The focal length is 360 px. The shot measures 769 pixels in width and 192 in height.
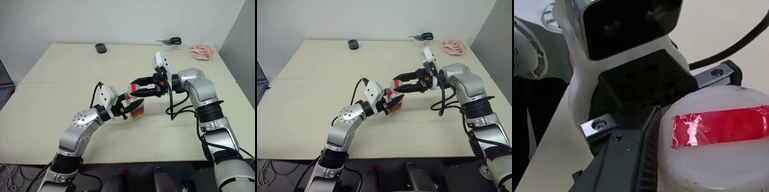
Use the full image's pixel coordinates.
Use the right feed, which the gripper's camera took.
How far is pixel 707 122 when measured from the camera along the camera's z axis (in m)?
0.09

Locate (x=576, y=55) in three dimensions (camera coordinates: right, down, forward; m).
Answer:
(-0.028, -0.018, 0.165)

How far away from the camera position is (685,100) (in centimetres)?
10.4

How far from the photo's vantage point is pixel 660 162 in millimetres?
94

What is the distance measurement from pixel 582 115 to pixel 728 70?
3.22 inches

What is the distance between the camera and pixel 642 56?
0.18 m

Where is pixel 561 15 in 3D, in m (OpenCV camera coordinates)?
(-0.030, -0.031, 0.143)

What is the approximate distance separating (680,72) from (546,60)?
0.11m

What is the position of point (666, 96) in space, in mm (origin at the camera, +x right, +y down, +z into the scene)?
(12, 0, 164)

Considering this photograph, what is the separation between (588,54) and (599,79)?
27 mm

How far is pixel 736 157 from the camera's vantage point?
0.09 meters

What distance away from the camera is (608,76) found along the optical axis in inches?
6.65

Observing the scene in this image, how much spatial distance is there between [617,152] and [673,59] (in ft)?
0.35

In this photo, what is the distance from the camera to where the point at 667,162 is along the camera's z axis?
0.09 m

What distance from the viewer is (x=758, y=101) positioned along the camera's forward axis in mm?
98

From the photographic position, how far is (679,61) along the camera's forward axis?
0.580 ft
